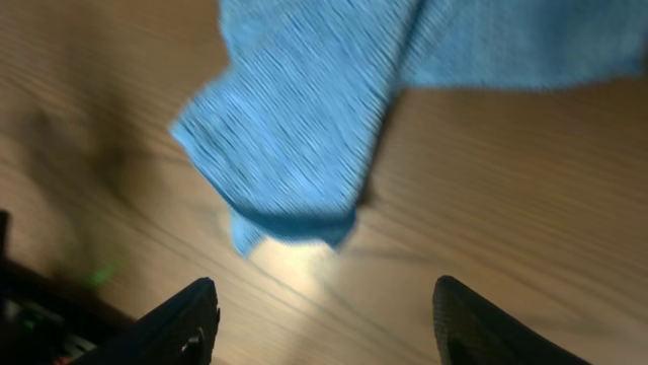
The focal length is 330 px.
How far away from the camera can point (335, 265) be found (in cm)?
24.7

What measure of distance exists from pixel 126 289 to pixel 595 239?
1.255 feet

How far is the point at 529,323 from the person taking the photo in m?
0.219

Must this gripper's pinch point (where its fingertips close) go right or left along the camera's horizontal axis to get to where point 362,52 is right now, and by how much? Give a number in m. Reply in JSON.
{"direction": "right", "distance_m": 0.022}

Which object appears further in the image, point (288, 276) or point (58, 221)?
point (58, 221)

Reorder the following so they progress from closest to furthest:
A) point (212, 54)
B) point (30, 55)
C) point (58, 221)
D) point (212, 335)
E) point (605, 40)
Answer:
point (212, 335), point (605, 40), point (212, 54), point (30, 55), point (58, 221)

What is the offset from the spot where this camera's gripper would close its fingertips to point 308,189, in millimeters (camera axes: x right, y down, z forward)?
(-8, -30, 115)

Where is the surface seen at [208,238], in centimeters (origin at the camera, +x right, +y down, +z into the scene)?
(-9.4, 4.8, 27.3)

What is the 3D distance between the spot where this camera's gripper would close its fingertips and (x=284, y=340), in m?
0.215

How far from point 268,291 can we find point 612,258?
235mm

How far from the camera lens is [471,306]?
69 millimetres

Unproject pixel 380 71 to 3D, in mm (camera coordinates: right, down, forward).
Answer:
(31, -58, 174)

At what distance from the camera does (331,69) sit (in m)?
0.181

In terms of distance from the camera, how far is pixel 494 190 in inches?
7.93

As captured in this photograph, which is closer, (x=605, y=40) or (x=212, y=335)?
(x=212, y=335)

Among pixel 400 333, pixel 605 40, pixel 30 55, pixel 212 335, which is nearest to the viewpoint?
pixel 212 335

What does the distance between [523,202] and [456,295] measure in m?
0.154

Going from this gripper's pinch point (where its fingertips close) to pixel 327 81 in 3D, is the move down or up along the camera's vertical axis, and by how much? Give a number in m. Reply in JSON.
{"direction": "up", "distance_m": 0.090}

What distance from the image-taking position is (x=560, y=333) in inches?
8.47

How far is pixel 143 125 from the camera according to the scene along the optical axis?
10.19 inches

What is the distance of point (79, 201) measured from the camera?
0.302 meters

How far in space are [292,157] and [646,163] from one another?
19.7 cm

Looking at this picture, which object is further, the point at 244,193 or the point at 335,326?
the point at 335,326

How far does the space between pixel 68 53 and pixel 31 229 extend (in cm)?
19.3

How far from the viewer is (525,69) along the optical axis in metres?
0.179

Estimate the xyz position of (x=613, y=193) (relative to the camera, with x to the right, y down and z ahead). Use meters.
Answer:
(0.166, 0.007, 0.185)

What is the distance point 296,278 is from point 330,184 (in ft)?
0.318
